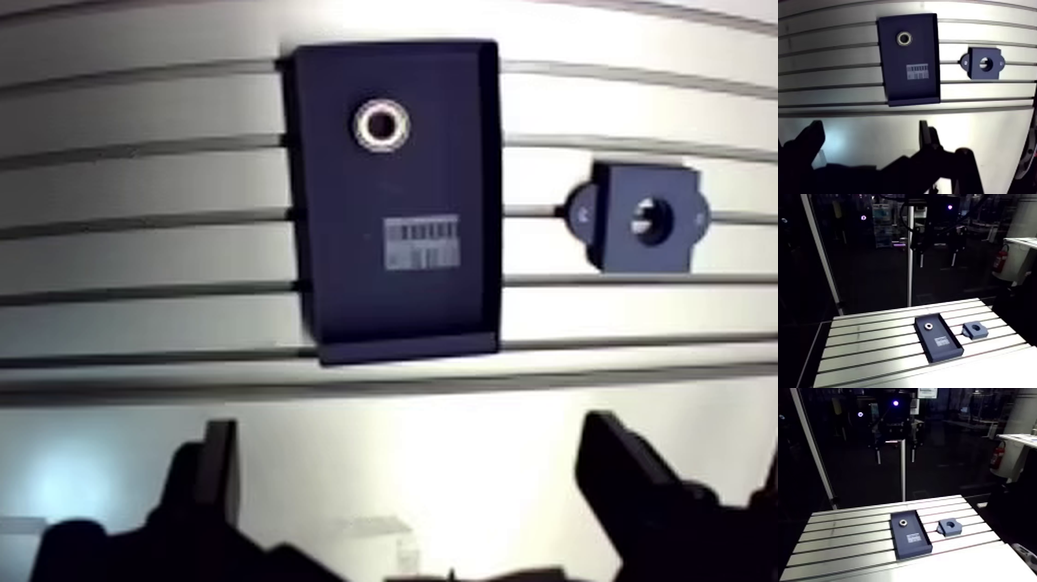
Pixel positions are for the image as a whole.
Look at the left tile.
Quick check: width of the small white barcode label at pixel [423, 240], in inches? I'd estimate 1.4 inches.
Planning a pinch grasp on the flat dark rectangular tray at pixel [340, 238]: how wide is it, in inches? I'd put it at 5.3 inches.
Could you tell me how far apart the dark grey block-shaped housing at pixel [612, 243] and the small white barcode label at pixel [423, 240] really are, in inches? Somewhere around 5.2 inches.
